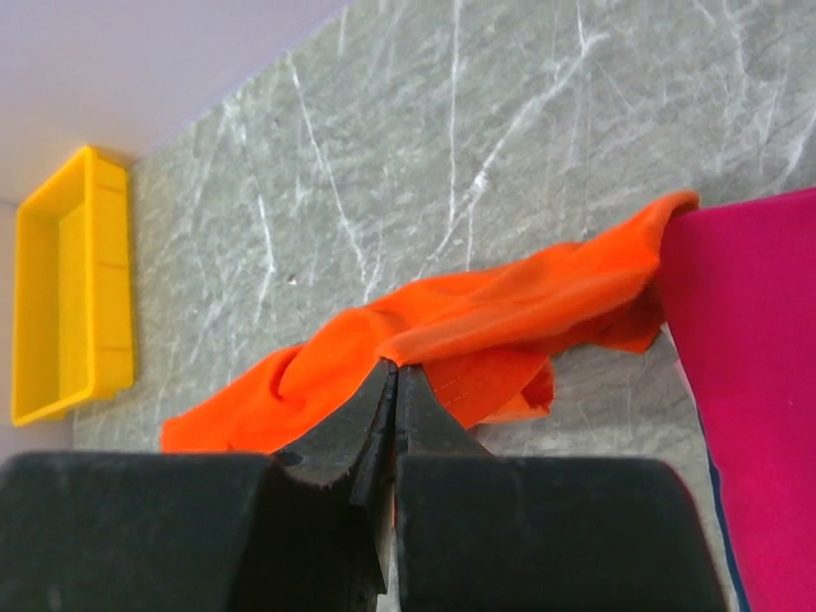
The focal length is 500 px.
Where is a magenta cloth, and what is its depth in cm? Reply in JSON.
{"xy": [737, 264], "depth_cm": 23.9}
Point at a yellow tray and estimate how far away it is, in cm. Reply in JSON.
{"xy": [72, 270], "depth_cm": 83.1}
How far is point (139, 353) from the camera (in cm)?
69.3
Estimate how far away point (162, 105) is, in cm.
66.9
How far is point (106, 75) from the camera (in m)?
0.61
